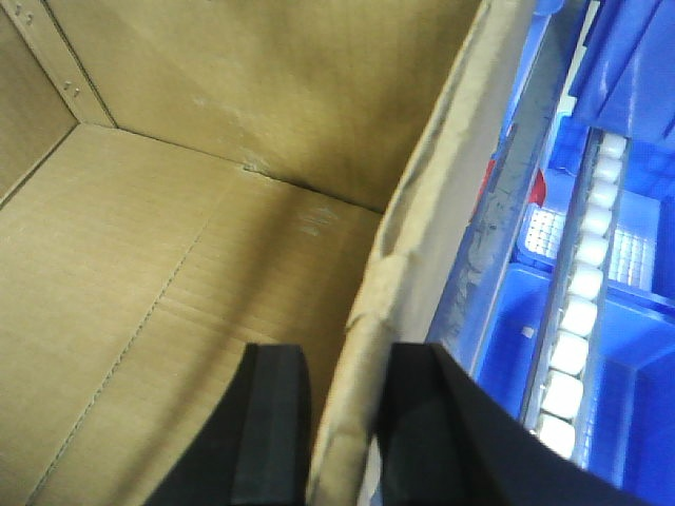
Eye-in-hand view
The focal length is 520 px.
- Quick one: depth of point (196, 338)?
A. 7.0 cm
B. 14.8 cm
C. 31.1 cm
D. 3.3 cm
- C.
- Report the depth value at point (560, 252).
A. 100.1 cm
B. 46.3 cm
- B.
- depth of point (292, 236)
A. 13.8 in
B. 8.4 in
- A.
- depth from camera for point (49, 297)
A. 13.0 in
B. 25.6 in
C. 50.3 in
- A.
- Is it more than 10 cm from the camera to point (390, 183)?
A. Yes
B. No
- A.
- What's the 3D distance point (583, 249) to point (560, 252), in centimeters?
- 1.9 cm
